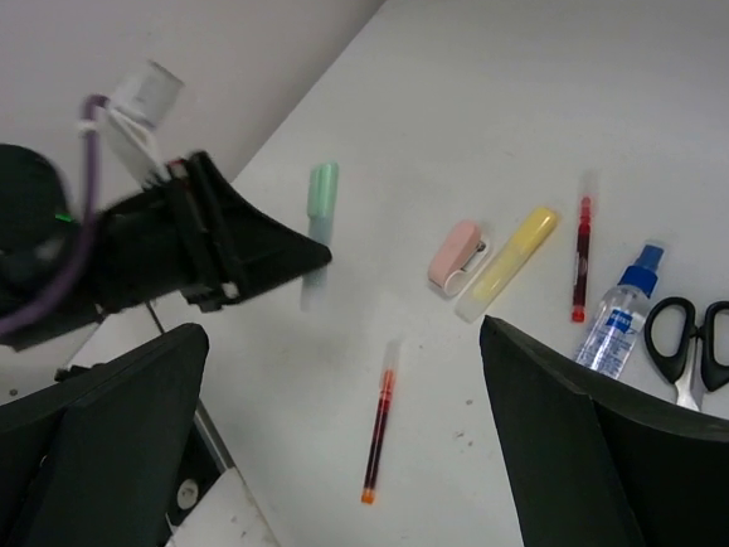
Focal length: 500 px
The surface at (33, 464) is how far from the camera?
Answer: Looks like 2.8 inches.
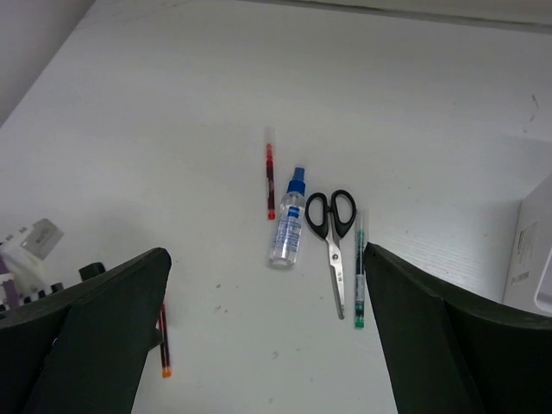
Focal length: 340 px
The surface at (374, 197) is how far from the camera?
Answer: Looks like 17.0 inches.
